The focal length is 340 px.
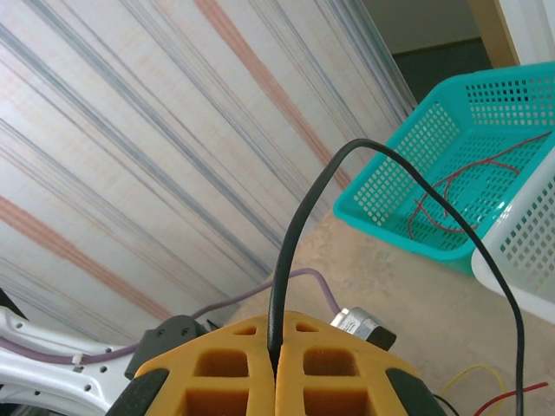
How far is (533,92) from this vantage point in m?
0.52

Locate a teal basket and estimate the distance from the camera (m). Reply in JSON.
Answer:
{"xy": [390, 185], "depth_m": 0.623}

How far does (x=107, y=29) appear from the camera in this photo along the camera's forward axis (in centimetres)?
58.8

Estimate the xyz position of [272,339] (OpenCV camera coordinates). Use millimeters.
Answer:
(-1, 29, 74)

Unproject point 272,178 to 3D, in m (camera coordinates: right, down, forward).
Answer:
(-0.006, -0.064, 0.786)

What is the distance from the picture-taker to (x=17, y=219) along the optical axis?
0.61 meters

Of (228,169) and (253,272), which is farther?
(253,272)

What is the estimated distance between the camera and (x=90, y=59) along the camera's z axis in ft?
1.93

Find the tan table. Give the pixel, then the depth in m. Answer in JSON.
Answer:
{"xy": [390, 290], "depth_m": 0.536}

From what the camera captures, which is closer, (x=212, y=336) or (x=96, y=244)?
(x=212, y=336)

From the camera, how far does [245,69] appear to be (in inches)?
27.60

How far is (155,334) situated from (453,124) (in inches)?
25.11

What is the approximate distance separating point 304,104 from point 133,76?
0.36 m

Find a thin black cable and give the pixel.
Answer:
[299, 225]

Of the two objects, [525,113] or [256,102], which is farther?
[256,102]

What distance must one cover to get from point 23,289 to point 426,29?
309.7cm

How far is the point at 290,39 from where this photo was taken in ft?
2.36

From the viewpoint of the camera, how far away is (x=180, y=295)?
769 millimetres

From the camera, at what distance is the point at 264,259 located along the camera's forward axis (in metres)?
0.83

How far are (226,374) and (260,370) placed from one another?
0.01 metres

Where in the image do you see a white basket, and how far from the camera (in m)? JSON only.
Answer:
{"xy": [520, 251], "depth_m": 0.375}
